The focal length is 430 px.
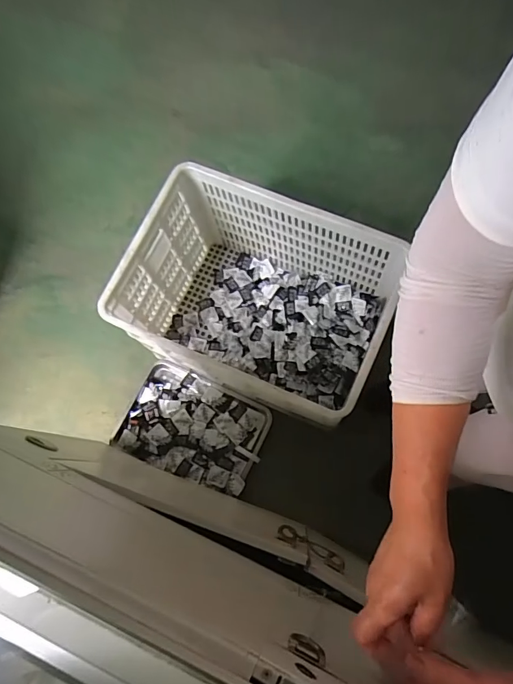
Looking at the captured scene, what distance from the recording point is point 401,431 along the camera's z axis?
334mm

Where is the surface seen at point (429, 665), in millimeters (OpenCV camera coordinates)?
(135, 253, 314)

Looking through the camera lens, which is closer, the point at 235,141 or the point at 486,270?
the point at 486,270

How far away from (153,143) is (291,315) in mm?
760

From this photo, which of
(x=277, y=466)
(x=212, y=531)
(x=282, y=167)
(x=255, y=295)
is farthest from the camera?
(x=282, y=167)

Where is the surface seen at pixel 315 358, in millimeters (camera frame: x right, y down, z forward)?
(162, 48, 1155)

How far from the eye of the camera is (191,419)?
1219mm

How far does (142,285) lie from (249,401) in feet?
1.38

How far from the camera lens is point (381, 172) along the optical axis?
56.58 inches

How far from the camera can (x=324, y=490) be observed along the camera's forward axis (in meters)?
1.11

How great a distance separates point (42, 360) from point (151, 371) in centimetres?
33.6

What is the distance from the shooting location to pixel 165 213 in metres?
1.09

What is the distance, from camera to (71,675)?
293mm

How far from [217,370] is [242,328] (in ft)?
1.23

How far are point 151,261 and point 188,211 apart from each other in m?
0.17

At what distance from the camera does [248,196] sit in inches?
41.66

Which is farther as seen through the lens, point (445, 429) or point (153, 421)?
point (153, 421)

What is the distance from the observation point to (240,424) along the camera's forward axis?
1210 millimetres

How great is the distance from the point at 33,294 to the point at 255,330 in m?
0.73

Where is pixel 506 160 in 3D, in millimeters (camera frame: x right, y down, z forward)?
(130, -93, 221)

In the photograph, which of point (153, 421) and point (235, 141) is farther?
point (235, 141)

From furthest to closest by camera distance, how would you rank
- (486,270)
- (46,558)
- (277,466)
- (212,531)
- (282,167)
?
(282,167)
(277,466)
(212,531)
(46,558)
(486,270)

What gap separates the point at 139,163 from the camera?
4.910ft
